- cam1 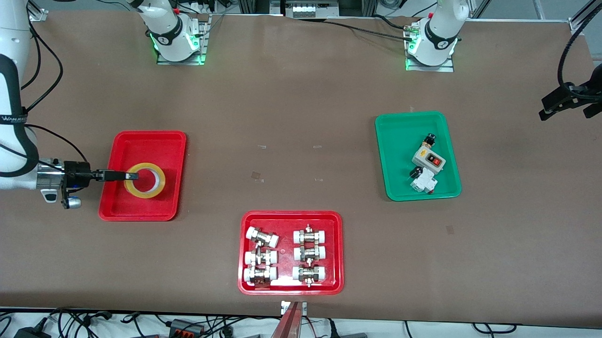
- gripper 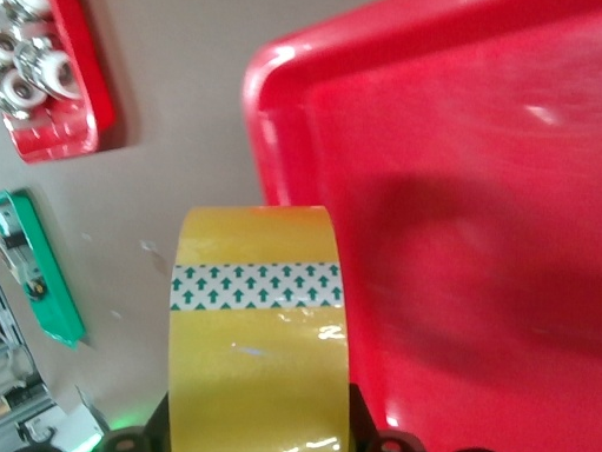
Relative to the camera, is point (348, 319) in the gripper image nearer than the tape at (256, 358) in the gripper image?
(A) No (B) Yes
A
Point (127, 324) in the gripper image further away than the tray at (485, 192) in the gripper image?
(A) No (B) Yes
B
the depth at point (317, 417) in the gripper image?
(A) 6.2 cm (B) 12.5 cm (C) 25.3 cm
B
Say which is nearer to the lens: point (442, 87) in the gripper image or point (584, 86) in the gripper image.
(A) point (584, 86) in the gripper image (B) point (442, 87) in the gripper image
A
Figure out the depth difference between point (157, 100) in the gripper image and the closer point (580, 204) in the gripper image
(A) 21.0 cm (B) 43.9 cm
A
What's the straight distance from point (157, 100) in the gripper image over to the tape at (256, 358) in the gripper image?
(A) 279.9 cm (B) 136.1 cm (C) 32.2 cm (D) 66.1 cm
C
